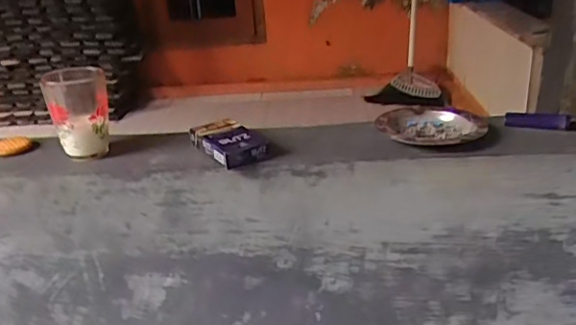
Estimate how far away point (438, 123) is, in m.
0.591
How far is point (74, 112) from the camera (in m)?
0.586
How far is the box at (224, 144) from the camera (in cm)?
58.9
